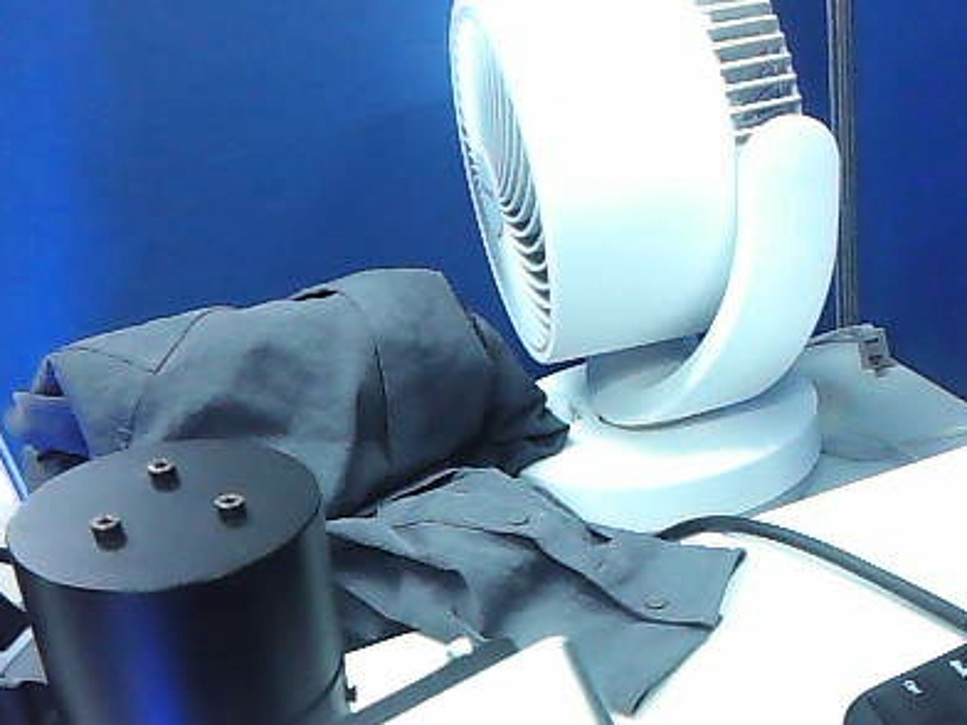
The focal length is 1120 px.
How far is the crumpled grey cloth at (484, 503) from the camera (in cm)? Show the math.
Actual span ~ 29.1 cm
Endpoints: (130, 327), (712, 616)
Apparent span = sqrt((712 - 130)**2 + (616 - 327)**2) = 650 px
Distance = focal length * actual span / apparent span = 1120 * 29.1 / 650 = 50.1 cm
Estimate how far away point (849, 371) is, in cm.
73.4
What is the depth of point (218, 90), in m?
0.595
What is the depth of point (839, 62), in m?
0.698
